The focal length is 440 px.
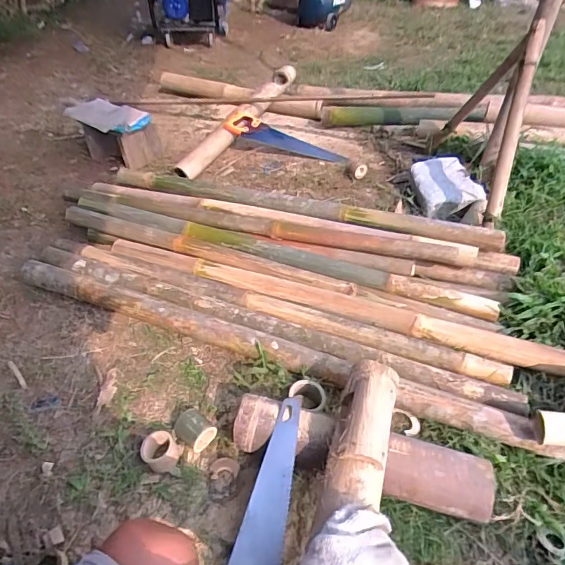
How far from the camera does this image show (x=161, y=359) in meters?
1.01

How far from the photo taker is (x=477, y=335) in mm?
985

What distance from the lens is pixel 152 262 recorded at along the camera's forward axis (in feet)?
4.00

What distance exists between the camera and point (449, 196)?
141.1 centimetres

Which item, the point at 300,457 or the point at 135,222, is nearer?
the point at 300,457

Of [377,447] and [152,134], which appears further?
[152,134]

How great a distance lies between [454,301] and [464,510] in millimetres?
498

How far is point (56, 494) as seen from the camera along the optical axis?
0.78m

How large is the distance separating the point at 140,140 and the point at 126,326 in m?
1.02

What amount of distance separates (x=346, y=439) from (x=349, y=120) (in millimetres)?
1582

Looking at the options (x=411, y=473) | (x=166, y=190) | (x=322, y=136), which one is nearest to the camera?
(x=411, y=473)

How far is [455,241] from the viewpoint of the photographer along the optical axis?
45.01 inches

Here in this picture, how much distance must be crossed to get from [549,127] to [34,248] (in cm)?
176.6

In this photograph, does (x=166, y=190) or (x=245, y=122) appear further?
(x=245, y=122)

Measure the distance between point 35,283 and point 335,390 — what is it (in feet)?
2.76

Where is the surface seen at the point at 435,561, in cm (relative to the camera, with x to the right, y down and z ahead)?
(24.2, 44.1, 69.1)

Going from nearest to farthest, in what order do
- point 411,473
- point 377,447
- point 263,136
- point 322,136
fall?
point 377,447 → point 411,473 → point 263,136 → point 322,136

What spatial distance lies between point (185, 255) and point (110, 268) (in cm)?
20.0

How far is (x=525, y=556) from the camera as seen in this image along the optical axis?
0.70 metres

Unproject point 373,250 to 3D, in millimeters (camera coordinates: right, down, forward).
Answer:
(240, -84, 1161)

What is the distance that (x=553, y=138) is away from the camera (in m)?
1.54

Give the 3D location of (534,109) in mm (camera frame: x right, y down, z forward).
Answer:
(900, -618, 1564)

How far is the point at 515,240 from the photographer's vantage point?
1.21 m
